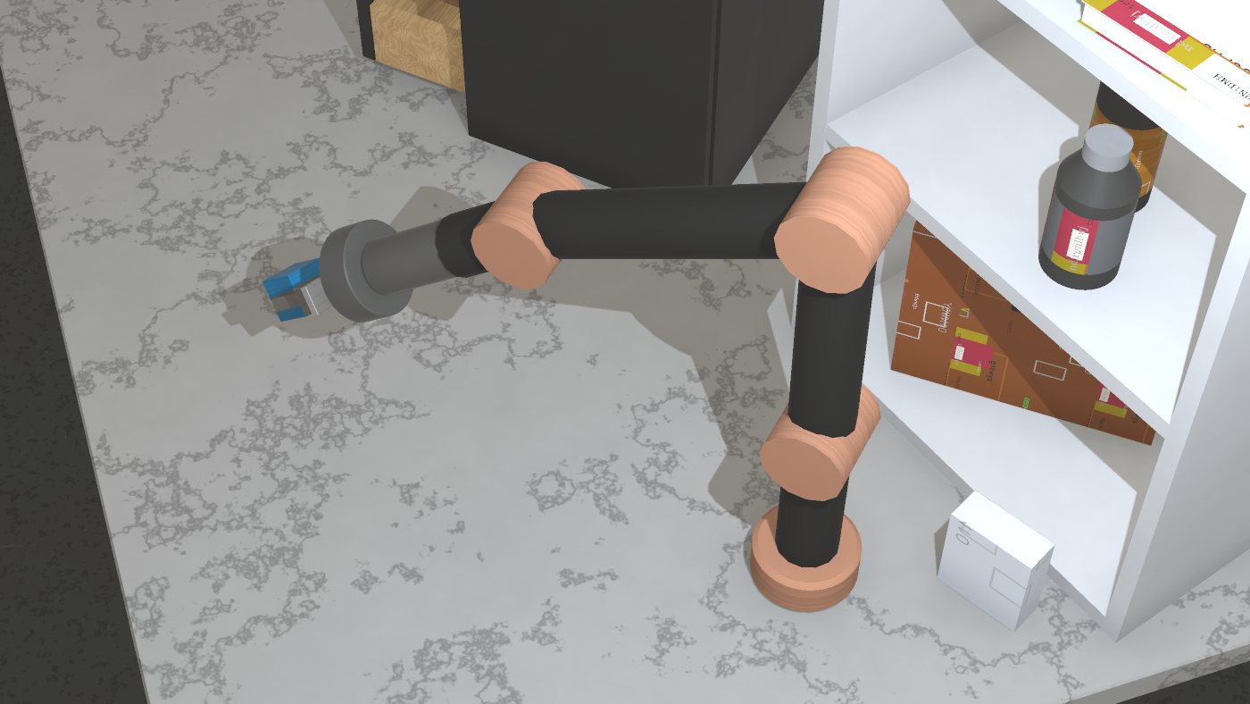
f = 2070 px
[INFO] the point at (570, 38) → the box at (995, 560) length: 0.54 meters
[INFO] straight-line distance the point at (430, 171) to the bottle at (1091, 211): 0.65 meters
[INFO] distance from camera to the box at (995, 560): 1.44 meters
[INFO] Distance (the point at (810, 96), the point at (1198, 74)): 0.70 meters
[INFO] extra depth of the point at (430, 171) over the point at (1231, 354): 0.53 meters
